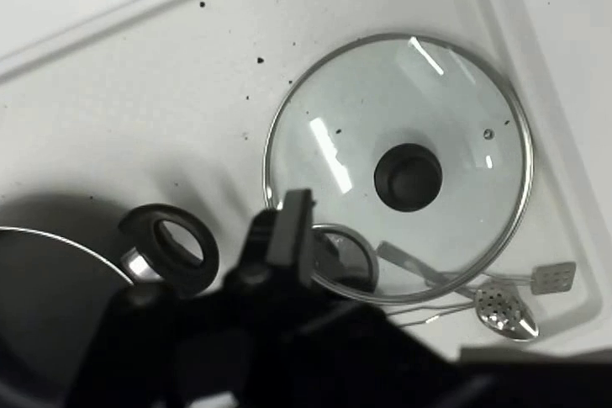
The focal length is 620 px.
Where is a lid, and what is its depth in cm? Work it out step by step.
Location: (400, 134)
Endpoints: (330, 55), (473, 276)
Apparent size = √((473 - 330)² + (276 - 55)²) = 263 px
Actual size ≈ 25.1 cm
Depth = focal length × actual size / apparent size = 620 × 25.1 / 263 = 59.2 cm
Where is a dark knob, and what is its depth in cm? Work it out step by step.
Location: (408, 176)
Endpoints: (374, 177), (441, 177)
Apparent size = 441 - 374 = 67 px
Actual size ≈ 5.8 cm
Depth = focal length × actual size / apparent size = 620 × 5.8 / 67 = 53.7 cm
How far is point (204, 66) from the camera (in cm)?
54.4
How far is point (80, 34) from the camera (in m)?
0.521
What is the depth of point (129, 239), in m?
0.495
